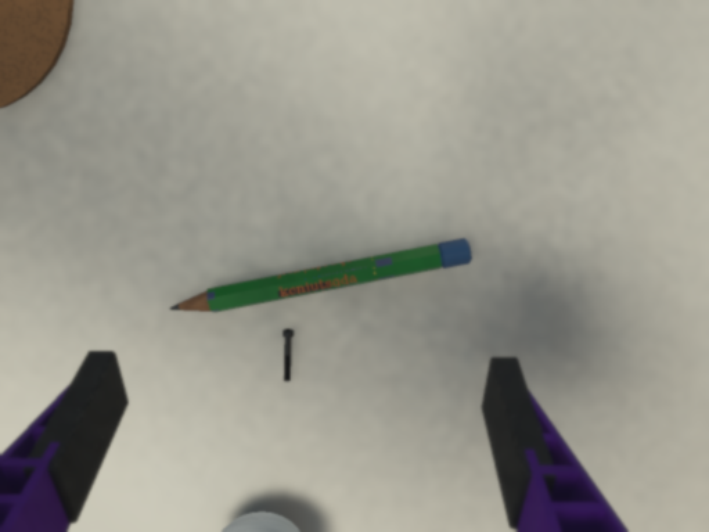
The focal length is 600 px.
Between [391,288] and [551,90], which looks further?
[391,288]

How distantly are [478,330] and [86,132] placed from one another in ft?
0.53

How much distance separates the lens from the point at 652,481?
263mm

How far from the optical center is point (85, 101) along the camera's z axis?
206 millimetres

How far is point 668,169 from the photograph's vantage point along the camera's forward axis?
0.724 ft

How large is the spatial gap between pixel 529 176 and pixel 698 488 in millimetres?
165

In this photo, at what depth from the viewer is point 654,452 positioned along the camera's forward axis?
25.8cm

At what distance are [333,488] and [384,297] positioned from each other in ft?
0.30

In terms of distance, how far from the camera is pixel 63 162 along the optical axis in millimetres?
212

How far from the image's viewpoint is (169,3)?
197mm

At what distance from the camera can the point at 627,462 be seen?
25.9 centimetres

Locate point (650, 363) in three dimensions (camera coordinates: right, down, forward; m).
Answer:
(0.121, 0.040, 0.245)

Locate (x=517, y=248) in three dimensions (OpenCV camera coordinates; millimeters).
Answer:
(62, -7, 228)

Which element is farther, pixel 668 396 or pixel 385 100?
pixel 668 396

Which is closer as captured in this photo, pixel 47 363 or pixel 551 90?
pixel 551 90

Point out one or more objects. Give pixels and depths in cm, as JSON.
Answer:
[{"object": "bolt", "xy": [287, 352], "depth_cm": 23.3}, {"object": "pencil", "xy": [330, 277], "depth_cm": 21.9}]

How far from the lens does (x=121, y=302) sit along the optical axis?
22.8 centimetres

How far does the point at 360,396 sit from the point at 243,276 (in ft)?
0.23
